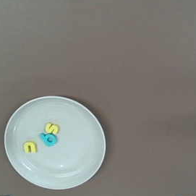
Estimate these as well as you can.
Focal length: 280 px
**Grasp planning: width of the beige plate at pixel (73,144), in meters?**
0.197 m

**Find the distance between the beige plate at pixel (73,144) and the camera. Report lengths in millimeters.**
566 mm

